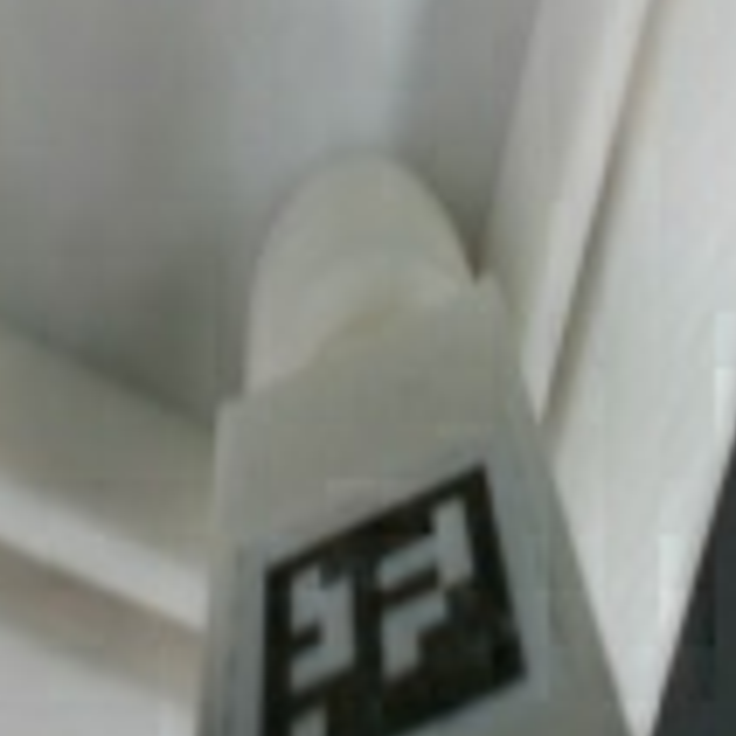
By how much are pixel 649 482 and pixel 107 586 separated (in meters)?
0.067

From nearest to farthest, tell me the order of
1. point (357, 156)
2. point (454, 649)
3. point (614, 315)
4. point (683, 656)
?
point (454, 649), point (614, 315), point (357, 156), point (683, 656)

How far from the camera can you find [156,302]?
15.4 centimetres

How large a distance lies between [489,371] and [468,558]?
0.018 metres

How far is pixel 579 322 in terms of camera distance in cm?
13.4

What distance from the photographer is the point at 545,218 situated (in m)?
0.134

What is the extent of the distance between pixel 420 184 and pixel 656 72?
0.037 metres

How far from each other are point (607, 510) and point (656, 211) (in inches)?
0.87

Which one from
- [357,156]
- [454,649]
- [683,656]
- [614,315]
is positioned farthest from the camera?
[683,656]

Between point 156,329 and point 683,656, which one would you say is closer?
point 156,329

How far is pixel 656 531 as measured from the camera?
13.8 centimetres

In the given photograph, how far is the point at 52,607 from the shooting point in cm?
13.5

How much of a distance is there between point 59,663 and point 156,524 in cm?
1.5

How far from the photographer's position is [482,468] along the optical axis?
3.91 inches

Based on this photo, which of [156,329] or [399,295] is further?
[156,329]

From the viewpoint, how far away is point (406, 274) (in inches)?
5.28

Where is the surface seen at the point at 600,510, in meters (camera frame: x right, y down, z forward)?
(0.029, 0.010, 0.137)

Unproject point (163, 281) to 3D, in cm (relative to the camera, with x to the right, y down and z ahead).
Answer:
(-2.9, -0.7, 15.4)

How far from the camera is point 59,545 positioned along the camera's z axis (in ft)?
0.437

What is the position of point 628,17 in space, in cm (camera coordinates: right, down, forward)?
(3.0, -2.3, 12.5)

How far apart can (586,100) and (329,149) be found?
4.0 centimetres

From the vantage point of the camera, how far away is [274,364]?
0.138m
